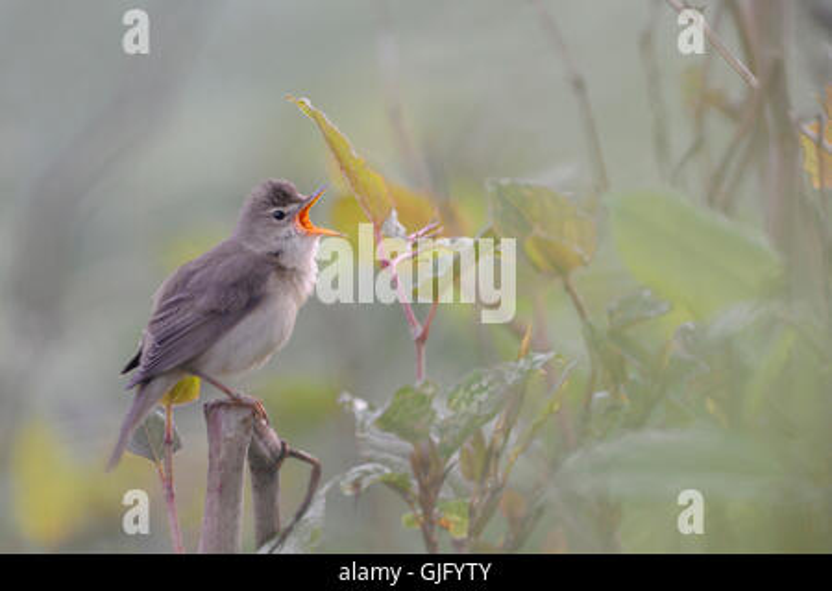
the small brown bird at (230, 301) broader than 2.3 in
No.
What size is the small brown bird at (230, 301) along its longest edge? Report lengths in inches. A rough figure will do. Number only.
5
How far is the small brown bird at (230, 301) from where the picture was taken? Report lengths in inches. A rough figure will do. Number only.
23
